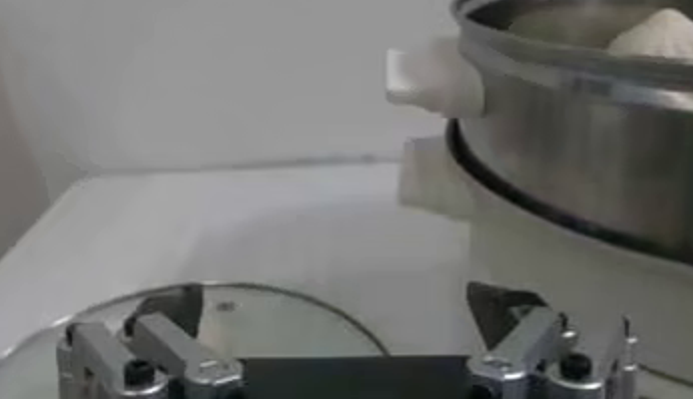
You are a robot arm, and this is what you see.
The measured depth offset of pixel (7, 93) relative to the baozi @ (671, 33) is 32 cm.
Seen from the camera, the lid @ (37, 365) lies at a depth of 45 cm.
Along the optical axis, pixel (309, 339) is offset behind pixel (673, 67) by 22 cm.
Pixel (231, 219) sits 63 cm from the camera.
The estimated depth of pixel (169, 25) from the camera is 68 cm.
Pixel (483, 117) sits 31 cm from the camera.
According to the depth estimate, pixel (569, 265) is 28 cm from the camera.
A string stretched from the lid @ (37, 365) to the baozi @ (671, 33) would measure 46 cm.
